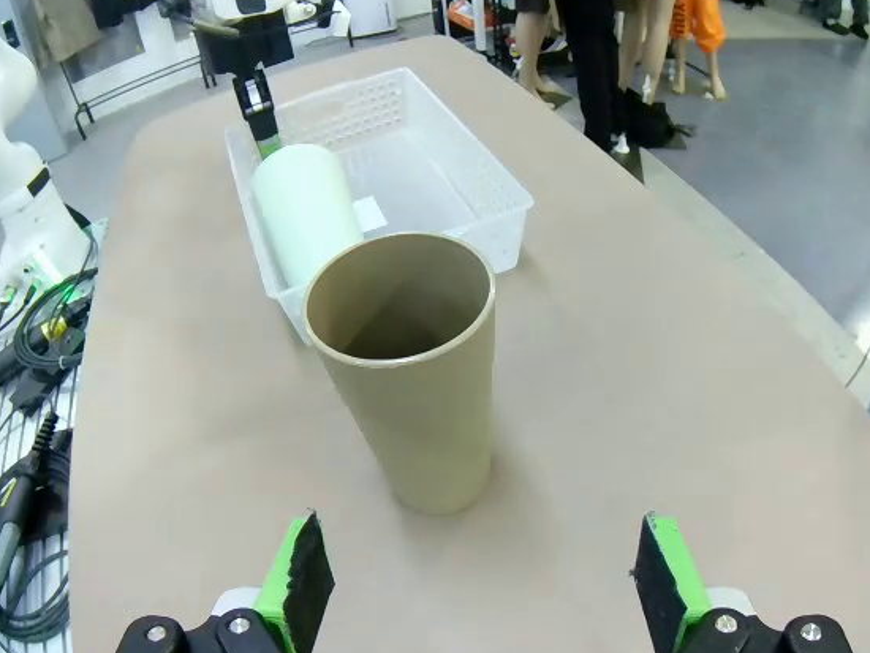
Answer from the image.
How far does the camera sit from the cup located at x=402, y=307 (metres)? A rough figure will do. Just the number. 0.30
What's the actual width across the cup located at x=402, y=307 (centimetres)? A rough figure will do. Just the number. 7
